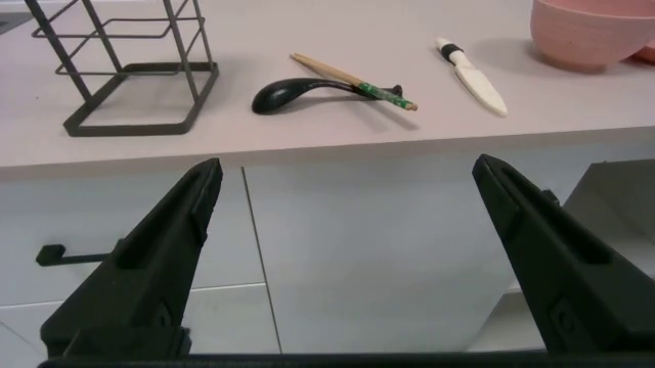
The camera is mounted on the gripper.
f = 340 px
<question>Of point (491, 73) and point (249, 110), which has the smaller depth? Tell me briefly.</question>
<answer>Between point (491, 73) and point (249, 110), the one closer to the camera is point (249, 110).</answer>
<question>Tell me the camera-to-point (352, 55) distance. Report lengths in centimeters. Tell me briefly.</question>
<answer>Point (352, 55) is at a depth of 47.7cm.</answer>
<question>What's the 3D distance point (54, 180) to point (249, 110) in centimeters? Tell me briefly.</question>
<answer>Measured in 3D, the distance from point (54, 180) to point (249, 110) is 19.2cm.</answer>
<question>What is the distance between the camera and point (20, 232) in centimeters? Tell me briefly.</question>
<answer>From the viewpoint of this photo, point (20, 232) is 36.2cm away.</answer>
